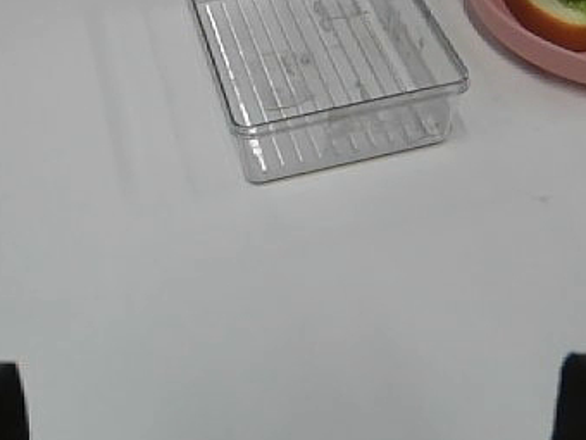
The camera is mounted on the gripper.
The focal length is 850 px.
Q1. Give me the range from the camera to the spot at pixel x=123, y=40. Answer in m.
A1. Close to 0.555 m.

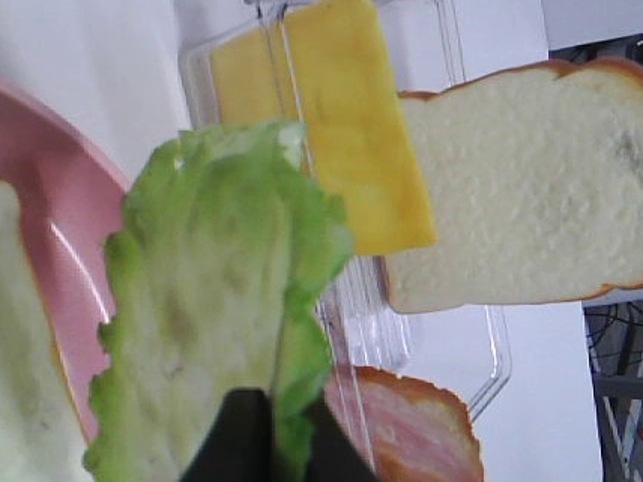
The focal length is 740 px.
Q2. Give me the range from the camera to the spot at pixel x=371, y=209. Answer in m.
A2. Close to 0.232 m.

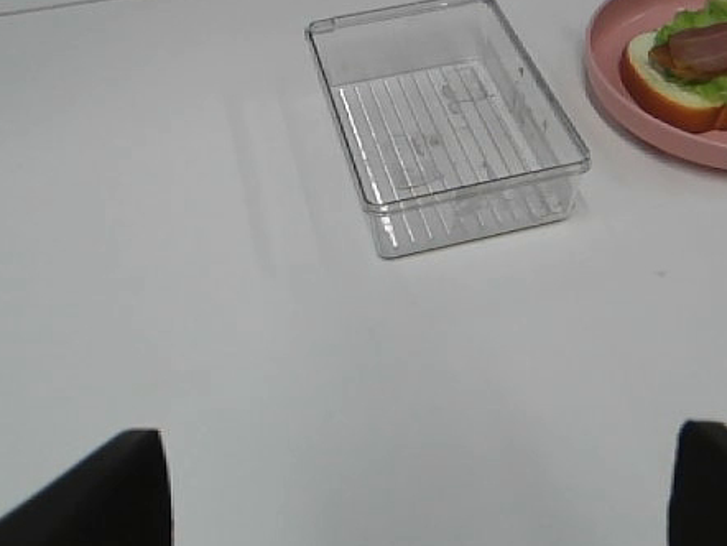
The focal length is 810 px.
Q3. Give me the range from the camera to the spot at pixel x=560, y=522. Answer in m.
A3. Close to 0.364 m.

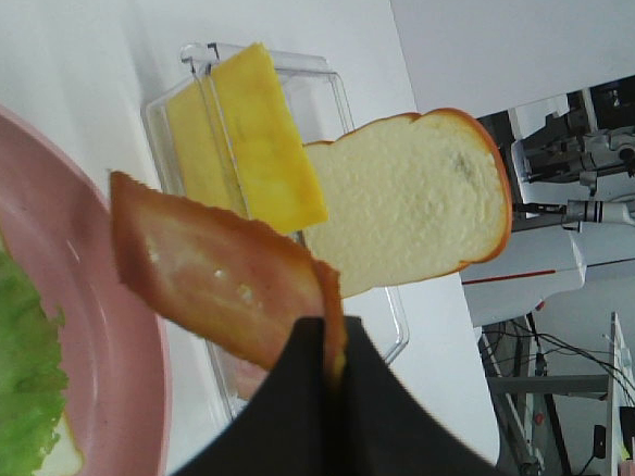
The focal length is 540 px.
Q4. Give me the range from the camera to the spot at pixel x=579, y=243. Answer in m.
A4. Close to 1.540 m.

